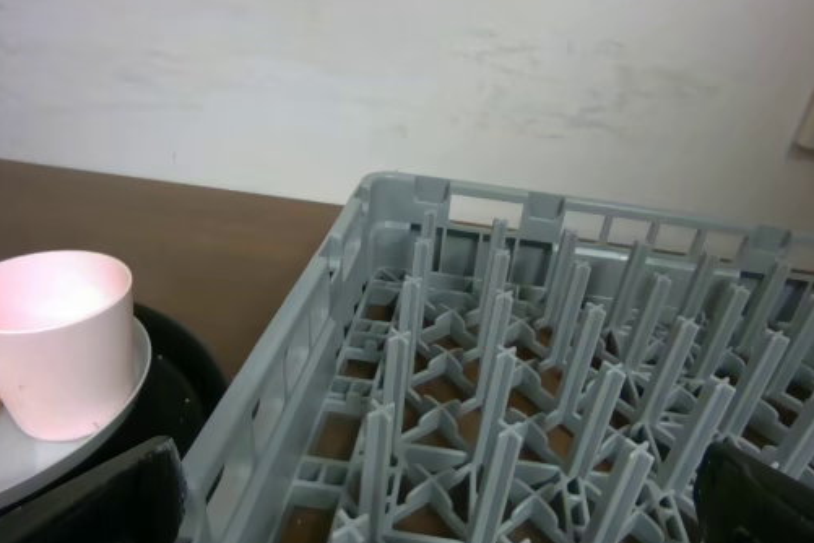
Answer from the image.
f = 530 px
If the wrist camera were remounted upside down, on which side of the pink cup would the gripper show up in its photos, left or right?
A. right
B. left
B.
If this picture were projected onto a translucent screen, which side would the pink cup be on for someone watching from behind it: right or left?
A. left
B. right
B.
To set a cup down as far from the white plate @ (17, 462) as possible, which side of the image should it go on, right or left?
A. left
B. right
B.
